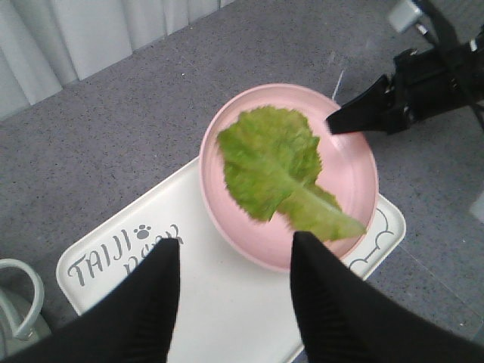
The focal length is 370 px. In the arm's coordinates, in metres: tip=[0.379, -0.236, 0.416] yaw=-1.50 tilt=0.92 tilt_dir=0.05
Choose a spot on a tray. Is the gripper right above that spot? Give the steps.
Tray: pixel (236, 318)
Going straight down, the gripper lands at: (215, 351)
Gap right in the picture ≈ 0.022 m
Gap up in the picture ≈ 0.033 m
Picture right, in the arm's axes = (cos(yaw), sin(yaw)) = (cos(-1.50), sin(-1.50)) = (0.071, -0.997)
Picture up, in the arm's axes = (-sin(yaw), cos(yaw)) = (0.997, 0.071)
Move = gap right · picture right + gap up · picture up = 0.022 · (0.071, -0.997) + 0.033 · (0.997, 0.071) = (0.034, -0.020) m
Target = tip + move = (0.379, -0.236) + (0.034, -0.020) = (0.413, -0.256) m
Length of the move = √(0.034² + (-0.020)²) = 0.039 m
Lined up (within 0.02 m)? 0.039 ≥ 0.02, so no
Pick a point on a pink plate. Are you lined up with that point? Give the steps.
Pink plate: pixel (349, 175)
Going straight down, the gripper lands at: (215, 351)
Gap right in the picture ≈ 0.150 m
Gap up in the picture ≈ 0.177 m
Picture right, in the arm's axes = (cos(yaw), sin(yaw)) = (cos(-1.50), sin(-1.50)) = (0.071, -0.997)
Picture up, in the arm's axes = (-sin(yaw), cos(yaw)) = (0.997, 0.071)
Move = gap right · picture right + gap up · picture up = 0.150 · (0.071, -0.997) + 0.177 · (0.997, 0.071) = (0.187, -0.137) m
Target = tip + move = (0.379, -0.236) + (0.187, -0.137) = (0.566, -0.373) m
Length of the move = √(0.187² + (-0.137)²) = 0.232 m
Lined up (within 0.02 m)? 0.232 ≥ 0.02, so no
